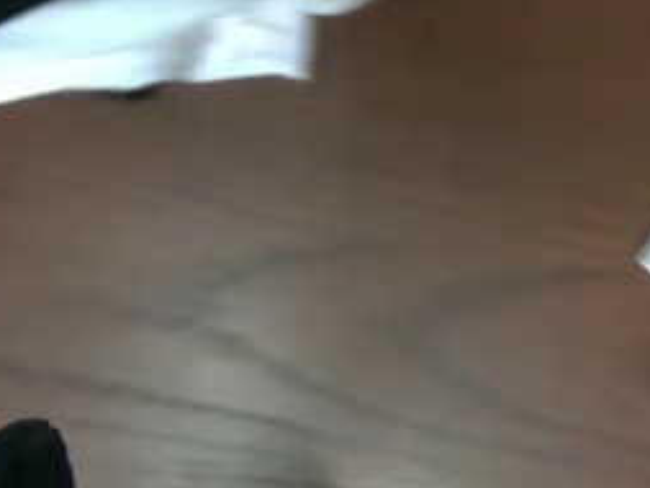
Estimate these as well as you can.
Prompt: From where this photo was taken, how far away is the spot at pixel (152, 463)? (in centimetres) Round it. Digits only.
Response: 36

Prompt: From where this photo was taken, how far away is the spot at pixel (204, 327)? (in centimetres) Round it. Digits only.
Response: 35

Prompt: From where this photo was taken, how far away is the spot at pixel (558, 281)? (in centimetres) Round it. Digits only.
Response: 34

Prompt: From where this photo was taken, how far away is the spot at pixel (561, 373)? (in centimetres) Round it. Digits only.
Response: 35

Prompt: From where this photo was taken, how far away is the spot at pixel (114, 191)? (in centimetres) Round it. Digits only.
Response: 34

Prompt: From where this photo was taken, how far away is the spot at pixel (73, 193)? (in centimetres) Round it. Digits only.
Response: 34

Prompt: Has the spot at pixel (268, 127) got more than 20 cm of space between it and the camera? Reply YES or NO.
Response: YES

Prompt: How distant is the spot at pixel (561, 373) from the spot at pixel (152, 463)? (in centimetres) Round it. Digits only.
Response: 17

